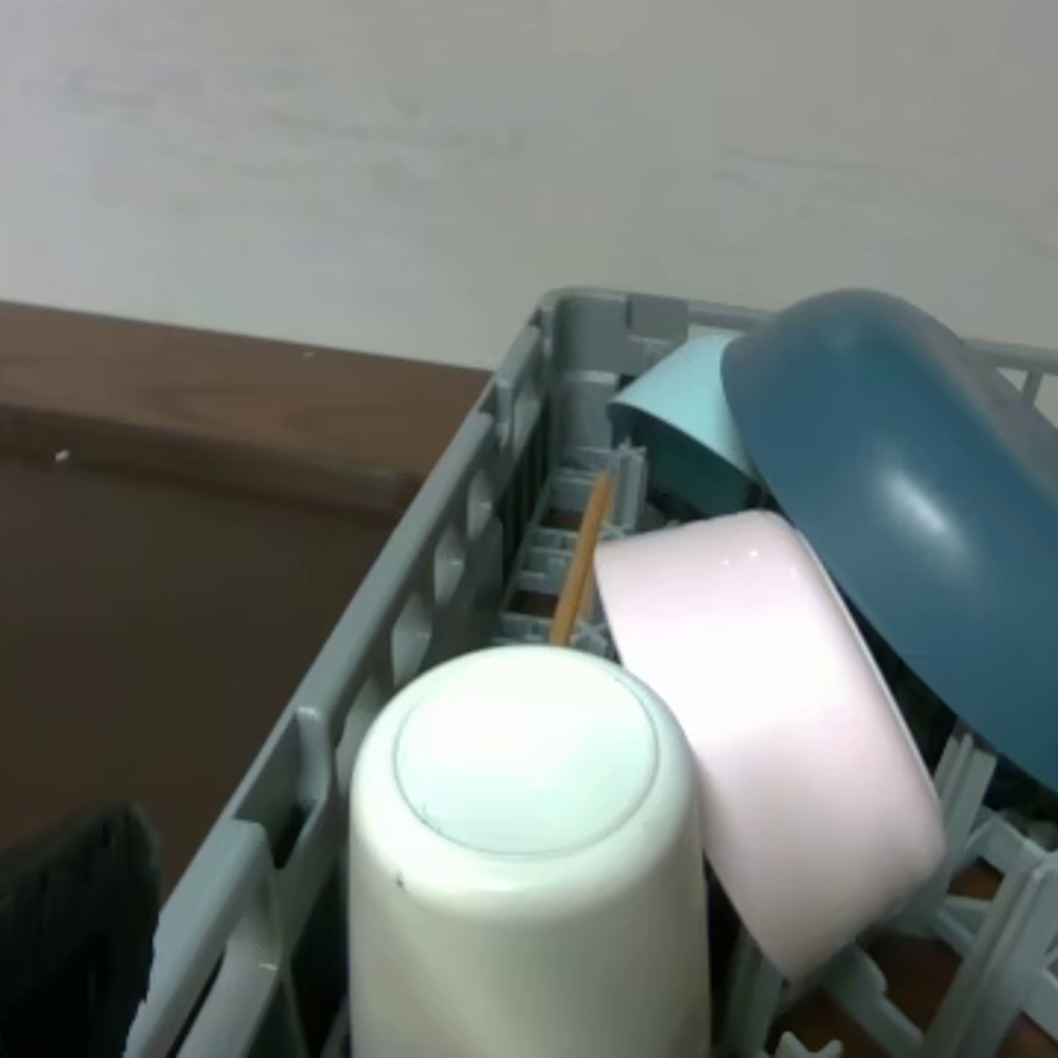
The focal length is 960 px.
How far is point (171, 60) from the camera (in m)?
0.560
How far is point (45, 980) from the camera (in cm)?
8.2
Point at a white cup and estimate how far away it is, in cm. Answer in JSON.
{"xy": [524, 930], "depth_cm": 14.3}
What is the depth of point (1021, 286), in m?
0.559
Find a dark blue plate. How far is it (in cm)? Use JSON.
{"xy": [994, 562], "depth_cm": 23.9}
